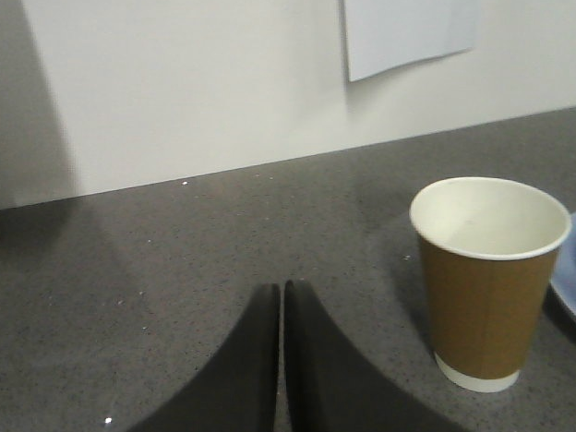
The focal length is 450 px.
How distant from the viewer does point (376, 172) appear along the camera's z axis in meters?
0.60

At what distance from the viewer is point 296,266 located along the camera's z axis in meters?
0.46

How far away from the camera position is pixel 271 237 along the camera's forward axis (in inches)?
20.13

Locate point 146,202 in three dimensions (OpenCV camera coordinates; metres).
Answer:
(-0.193, -0.018, 0.619)

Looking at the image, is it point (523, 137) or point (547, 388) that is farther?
point (523, 137)

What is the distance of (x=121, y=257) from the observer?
1.693 ft

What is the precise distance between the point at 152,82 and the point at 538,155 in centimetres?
50.1

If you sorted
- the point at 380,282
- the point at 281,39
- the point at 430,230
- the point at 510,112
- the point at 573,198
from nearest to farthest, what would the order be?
1. the point at 430,230
2. the point at 380,282
3. the point at 573,198
4. the point at 281,39
5. the point at 510,112

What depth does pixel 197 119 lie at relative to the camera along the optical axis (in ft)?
2.02

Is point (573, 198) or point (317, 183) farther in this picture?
point (317, 183)

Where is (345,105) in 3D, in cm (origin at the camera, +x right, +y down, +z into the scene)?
(8.1, -15.5, 63.6)

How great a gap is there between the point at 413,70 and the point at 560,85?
229 mm

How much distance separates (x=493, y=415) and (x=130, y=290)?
33.7 cm

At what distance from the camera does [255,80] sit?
60.0 cm

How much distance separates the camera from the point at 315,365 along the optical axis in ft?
0.26

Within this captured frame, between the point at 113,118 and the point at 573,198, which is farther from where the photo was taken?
the point at 113,118

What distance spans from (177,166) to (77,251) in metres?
0.18

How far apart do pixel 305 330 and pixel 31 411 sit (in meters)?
0.35

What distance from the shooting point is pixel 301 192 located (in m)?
0.59

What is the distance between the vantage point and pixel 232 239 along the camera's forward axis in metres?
0.52

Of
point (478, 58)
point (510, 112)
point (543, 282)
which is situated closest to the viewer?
point (543, 282)

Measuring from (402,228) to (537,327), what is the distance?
16.4 cm

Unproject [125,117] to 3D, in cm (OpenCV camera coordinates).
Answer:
(-21.8, -13.1, 60.1)
